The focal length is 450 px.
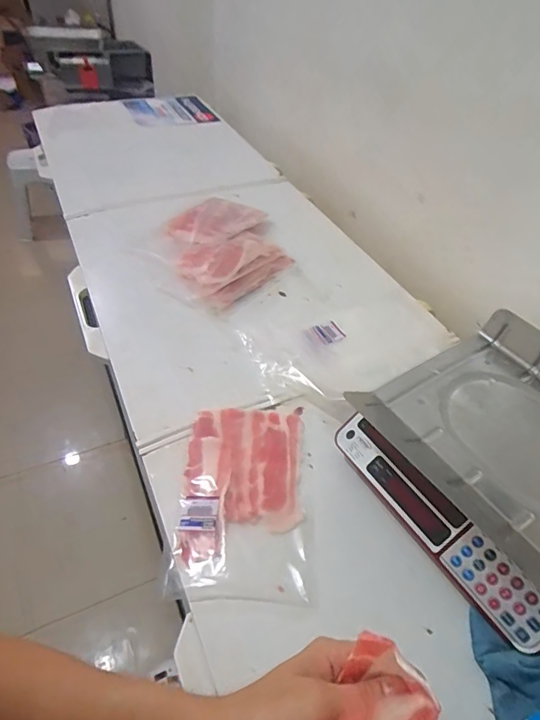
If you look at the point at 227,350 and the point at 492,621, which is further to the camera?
the point at 227,350

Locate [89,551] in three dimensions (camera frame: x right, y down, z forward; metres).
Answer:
(-0.654, 0.694, 1.623)

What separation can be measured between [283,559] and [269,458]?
5.94 inches

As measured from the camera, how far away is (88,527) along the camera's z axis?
1655 mm

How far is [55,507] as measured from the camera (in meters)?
1.683

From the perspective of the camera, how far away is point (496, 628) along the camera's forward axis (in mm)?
528

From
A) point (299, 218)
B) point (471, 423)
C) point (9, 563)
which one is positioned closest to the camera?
point (471, 423)

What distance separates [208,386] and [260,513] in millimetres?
273

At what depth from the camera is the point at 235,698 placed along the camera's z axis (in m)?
0.317

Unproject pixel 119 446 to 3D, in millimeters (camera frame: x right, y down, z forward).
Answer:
(-631, 364, 1880)

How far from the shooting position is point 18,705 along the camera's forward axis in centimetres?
33.7

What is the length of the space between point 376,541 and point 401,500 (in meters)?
0.073

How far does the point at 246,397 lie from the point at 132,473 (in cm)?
117.4

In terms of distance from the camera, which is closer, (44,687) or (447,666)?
(44,687)

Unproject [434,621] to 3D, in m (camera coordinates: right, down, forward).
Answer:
(0.206, 0.329, 0.563)

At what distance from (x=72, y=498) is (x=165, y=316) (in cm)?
113.1

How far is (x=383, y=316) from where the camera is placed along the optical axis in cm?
95.7

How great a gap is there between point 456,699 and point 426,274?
2.998 feet

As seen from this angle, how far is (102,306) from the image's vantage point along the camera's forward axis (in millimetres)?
1003

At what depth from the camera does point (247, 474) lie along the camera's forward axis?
66.9cm

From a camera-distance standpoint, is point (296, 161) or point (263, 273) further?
point (296, 161)

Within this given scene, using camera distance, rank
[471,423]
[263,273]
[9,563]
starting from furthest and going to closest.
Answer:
[9,563] → [263,273] → [471,423]

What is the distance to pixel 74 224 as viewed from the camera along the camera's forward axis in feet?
3.951
